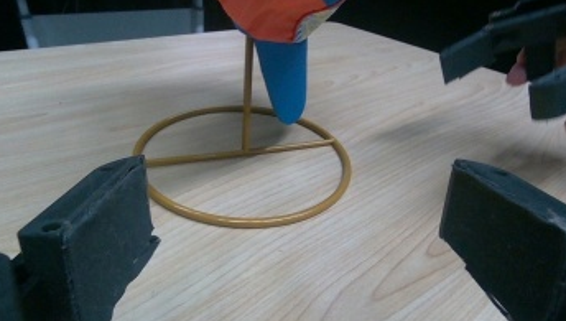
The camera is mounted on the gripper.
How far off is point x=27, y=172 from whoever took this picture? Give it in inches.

8.8 inches

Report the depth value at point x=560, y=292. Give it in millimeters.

64 millimeters

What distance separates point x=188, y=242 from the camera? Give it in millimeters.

189 millimeters

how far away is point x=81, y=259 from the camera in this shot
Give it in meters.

0.063 meters

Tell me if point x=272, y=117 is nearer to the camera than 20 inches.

yes

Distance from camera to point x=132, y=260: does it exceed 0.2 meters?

no

